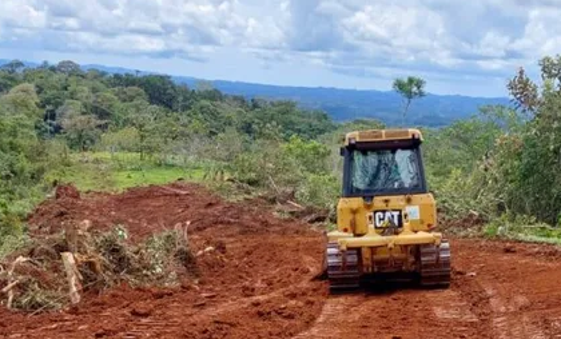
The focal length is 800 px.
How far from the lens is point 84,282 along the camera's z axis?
36.1 ft

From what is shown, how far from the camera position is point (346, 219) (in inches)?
442

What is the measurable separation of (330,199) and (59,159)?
727 inches

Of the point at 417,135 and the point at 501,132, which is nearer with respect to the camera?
the point at 417,135

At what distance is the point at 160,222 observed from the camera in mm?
20406

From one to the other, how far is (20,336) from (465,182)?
587 inches

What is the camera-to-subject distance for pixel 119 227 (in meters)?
12.6

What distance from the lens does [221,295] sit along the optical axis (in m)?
11.3

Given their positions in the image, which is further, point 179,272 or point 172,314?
point 179,272

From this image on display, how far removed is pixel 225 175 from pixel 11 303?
66.7ft

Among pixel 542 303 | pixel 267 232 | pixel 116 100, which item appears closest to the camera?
pixel 542 303

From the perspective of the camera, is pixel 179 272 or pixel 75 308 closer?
pixel 75 308

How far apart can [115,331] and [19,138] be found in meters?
29.4

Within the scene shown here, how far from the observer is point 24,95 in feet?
180

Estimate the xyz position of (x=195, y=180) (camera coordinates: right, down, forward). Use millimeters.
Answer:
(-3183, 457, 30996)

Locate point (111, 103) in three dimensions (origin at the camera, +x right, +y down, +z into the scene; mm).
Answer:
(-13561, -5276, 67318)

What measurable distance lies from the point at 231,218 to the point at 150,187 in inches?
267

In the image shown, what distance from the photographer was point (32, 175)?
116 feet

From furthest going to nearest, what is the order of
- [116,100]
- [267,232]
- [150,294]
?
[116,100]
[267,232]
[150,294]

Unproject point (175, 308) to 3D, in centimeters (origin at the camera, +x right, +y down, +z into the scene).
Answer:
(-130, 175, 1010)

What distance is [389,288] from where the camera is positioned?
451 inches

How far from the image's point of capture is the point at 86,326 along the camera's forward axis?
29.6 ft

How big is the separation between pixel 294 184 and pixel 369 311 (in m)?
16.8
